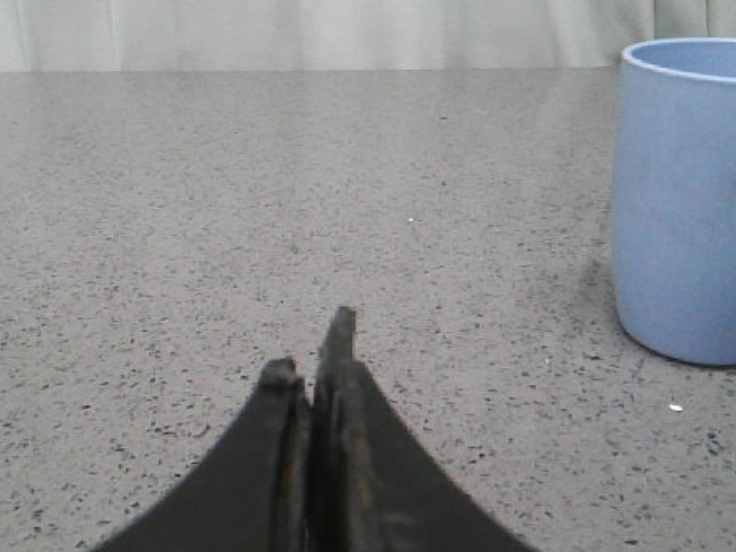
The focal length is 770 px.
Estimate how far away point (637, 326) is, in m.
0.291
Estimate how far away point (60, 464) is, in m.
0.236
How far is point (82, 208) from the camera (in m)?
0.434
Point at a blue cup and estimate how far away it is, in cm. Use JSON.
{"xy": [716, 197], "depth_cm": 24.6}
